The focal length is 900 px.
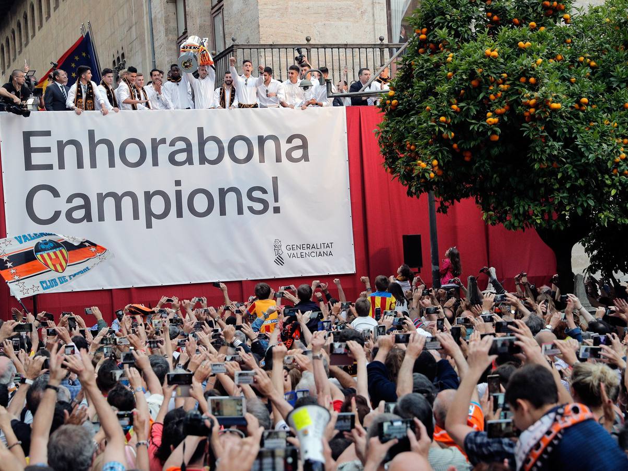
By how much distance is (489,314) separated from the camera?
7.58 m

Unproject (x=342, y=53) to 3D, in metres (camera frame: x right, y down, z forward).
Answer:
(0.66, -4.23, 20.92)

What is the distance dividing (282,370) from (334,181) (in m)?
10.2

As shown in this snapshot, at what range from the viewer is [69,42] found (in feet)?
121

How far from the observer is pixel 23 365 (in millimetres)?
7216

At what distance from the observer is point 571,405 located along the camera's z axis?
352 centimetres

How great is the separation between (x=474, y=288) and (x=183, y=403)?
9.38 metres

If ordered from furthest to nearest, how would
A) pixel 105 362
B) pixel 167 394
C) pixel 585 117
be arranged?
pixel 585 117 > pixel 105 362 > pixel 167 394

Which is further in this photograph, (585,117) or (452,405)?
(585,117)

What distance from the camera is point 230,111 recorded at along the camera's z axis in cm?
1538

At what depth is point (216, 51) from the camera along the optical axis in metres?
24.1

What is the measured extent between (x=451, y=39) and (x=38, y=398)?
26.7 ft

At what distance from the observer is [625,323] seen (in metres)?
9.11

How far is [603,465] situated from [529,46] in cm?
885

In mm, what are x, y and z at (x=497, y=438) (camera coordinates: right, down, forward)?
(786, 869, 3849)

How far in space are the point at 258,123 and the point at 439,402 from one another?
11.1 m

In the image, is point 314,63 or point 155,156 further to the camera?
point 314,63

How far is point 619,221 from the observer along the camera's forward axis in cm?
1162

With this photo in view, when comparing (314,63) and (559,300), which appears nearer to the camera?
(559,300)

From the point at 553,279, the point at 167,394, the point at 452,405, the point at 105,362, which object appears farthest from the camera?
the point at 553,279

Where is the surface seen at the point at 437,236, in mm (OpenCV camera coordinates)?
(2212, 23, 16097)

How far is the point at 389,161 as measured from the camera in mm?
13267

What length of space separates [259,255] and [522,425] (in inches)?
460
